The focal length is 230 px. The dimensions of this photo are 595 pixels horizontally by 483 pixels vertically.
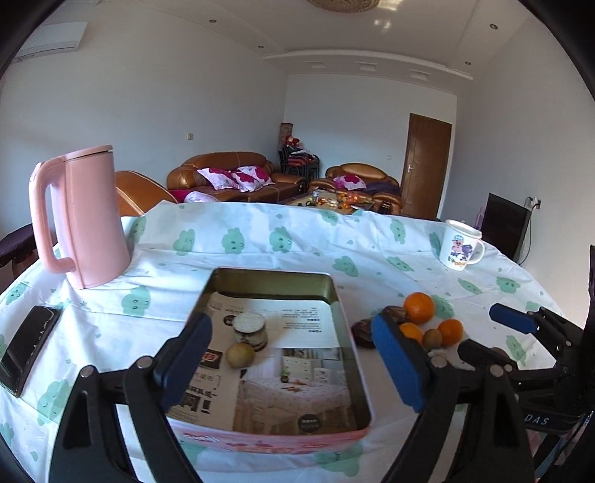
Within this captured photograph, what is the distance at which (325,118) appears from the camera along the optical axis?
3.920 meters

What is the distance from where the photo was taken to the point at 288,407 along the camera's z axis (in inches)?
6.28

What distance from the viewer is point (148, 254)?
1.131ft

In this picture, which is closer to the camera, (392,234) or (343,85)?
(392,234)

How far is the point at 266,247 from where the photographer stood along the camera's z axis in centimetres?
42.7

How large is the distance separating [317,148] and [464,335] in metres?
4.577

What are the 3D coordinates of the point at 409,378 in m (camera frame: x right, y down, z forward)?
(0.047, 0.049, 0.071)

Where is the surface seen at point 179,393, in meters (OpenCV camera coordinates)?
(-0.043, 0.054, 0.068)

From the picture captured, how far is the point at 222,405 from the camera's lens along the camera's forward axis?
0.152 meters

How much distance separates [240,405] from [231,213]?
1.222 ft

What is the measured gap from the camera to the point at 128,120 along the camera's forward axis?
157.7cm

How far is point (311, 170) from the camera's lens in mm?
4044

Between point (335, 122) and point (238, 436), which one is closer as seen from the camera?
point (238, 436)

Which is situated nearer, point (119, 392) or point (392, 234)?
point (119, 392)

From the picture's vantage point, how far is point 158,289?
0.903 ft

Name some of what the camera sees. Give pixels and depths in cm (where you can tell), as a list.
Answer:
- small brown round fruit (241, 355): 18.7 cm
- printed mug (459, 249): 40.1 cm
- pink kettle (81, 219)
- dark phone (28, 345)
- paper-lined tin tray (310, 334): 24.3 cm

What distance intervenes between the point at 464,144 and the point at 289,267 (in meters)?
4.190

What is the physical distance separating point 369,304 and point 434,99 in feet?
15.641
